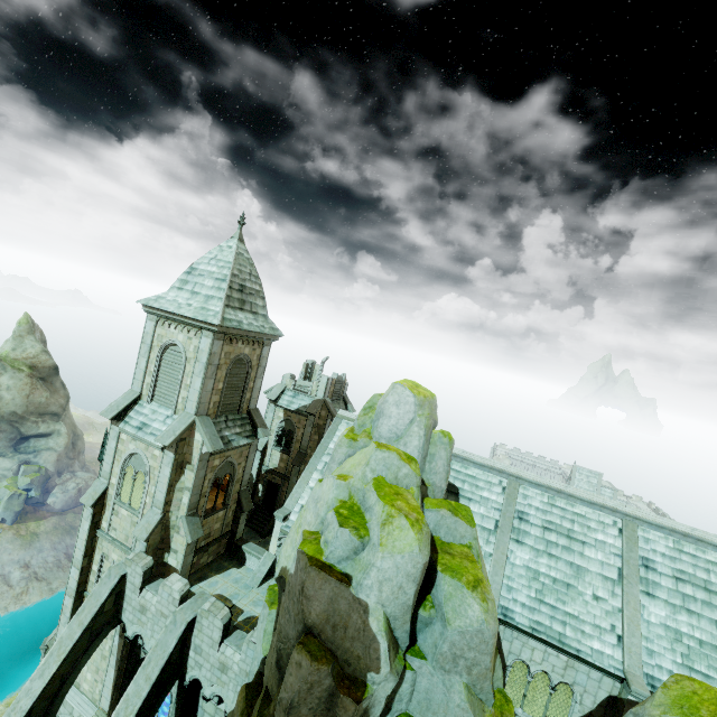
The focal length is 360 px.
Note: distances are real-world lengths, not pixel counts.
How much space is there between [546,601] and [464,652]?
11.0 metres

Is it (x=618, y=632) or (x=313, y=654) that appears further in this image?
(x=618, y=632)

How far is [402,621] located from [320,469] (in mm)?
14155

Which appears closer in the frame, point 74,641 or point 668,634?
point 74,641

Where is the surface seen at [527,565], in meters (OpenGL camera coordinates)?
(8.87, -10.87, -18.86)

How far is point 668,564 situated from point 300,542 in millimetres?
19436

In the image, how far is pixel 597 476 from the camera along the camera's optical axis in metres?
75.2

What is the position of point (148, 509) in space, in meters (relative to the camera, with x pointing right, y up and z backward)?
(-10.76, -7.72, -18.36)

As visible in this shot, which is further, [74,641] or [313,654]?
[74,641]

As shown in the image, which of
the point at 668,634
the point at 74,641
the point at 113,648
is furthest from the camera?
the point at 113,648

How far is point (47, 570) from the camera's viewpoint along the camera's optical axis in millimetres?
49938

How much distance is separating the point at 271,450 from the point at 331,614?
24.5 meters

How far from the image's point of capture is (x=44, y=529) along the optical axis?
52.9 meters

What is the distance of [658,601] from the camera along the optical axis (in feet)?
56.6

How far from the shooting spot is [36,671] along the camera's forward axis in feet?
48.7

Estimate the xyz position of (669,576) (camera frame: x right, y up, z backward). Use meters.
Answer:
(15.46, -10.84, -17.83)

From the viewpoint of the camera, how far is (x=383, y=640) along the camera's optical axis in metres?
9.28

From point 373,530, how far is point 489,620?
3828 mm

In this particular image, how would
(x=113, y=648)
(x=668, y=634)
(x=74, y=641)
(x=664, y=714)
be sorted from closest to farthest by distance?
(x=664, y=714)
(x=74, y=641)
(x=668, y=634)
(x=113, y=648)

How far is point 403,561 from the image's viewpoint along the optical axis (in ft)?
31.2

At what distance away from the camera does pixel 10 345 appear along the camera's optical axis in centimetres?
5806

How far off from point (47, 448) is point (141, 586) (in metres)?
59.9

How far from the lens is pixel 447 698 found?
9.78m
